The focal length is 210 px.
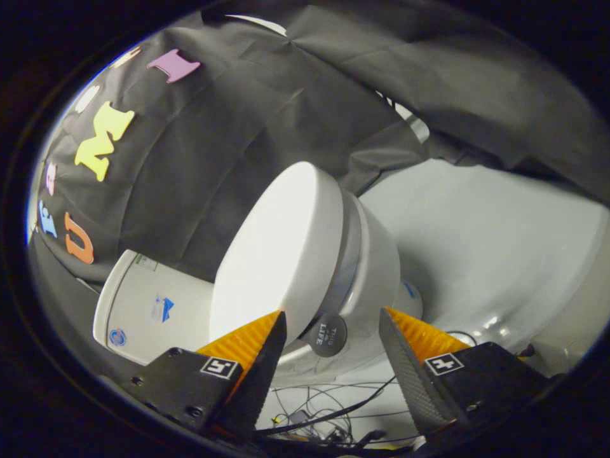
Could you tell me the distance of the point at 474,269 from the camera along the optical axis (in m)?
0.371

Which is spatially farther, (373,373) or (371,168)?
(371,168)

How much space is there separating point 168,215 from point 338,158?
939 millimetres

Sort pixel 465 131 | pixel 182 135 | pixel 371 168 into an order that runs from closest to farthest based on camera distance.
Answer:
pixel 465 131
pixel 182 135
pixel 371 168

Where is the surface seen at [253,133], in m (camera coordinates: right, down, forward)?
(-0.255, -0.507, 0.845)

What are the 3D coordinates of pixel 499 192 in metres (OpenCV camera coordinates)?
(0.571, -0.133, 0.389)

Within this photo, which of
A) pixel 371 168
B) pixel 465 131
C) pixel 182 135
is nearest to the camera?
pixel 465 131

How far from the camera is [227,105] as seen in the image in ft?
2.340

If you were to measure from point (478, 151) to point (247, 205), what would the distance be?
3.459 feet

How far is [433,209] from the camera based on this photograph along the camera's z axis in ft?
1.998

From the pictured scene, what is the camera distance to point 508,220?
13.22 inches

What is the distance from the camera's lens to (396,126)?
2.651ft

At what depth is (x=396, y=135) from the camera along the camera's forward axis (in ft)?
2.751

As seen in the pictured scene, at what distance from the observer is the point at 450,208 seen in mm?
543

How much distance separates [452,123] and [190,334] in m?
0.994

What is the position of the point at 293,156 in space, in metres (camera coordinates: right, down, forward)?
(-0.067, -0.407, 0.948)

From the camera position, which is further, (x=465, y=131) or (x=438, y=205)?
(x=438, y=205)

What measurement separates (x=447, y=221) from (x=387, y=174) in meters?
0.565

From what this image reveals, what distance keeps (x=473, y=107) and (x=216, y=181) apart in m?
1.051

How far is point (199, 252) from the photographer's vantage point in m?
1.066

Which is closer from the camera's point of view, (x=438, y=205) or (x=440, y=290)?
(x=440, y=290)

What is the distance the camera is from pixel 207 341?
15.25 inches

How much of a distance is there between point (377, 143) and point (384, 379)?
43.49 inches
